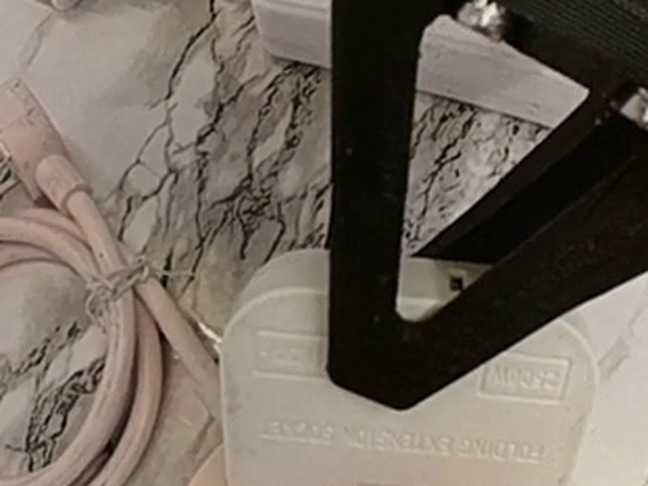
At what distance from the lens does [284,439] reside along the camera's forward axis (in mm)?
122

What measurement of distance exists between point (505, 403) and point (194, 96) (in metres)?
0.15

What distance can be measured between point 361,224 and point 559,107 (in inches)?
4.68

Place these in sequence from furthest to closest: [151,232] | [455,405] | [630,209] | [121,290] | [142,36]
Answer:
[142,36] > [151,232] > [121,290] > [455,405] > [630,209]

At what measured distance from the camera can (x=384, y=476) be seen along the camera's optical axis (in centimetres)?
12.2

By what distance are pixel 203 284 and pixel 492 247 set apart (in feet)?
0.33

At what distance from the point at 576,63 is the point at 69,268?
0.17m

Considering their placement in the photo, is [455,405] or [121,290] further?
[121,290]

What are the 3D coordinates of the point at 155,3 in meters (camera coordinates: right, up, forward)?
(-0.060, 0.087, 0.241)

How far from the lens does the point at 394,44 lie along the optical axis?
0.08 m

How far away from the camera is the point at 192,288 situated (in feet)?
0.65

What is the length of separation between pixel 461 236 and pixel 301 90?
0.11m

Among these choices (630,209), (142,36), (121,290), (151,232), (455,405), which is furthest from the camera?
(142,36)

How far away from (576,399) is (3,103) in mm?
170

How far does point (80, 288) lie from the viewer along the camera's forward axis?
7.94 inches

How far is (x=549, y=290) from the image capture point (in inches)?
3.68

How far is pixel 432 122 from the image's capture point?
0.21m

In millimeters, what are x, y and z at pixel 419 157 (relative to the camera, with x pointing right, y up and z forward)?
(28, 25, 204)

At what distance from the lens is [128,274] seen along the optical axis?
18.0 centimetres

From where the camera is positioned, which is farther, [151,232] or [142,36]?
[142,36]

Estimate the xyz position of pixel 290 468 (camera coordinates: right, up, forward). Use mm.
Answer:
(-6, -41, 124)

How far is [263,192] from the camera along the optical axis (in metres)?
0.21

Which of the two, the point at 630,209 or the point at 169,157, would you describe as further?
the point at 169,157
